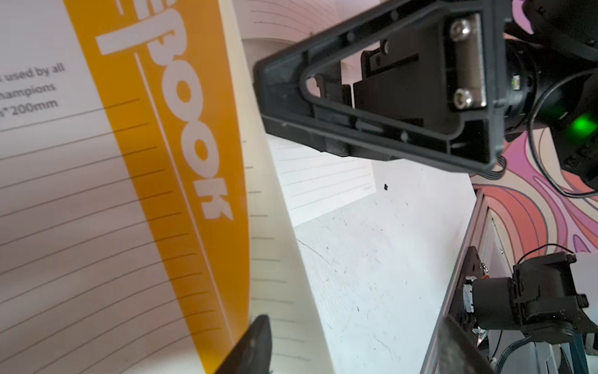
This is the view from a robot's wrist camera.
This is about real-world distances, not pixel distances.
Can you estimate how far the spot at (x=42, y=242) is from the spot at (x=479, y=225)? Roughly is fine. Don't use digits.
Sixty-two centimetres.

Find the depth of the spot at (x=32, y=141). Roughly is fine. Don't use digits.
Fourteen centimetres.

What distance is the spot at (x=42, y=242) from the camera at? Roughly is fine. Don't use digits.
Fourteen centimetres.

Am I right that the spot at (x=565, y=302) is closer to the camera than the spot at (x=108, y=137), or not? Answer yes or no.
No.

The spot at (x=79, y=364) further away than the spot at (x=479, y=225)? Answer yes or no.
No.

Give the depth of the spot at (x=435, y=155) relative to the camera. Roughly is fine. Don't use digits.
Ten centimetres.

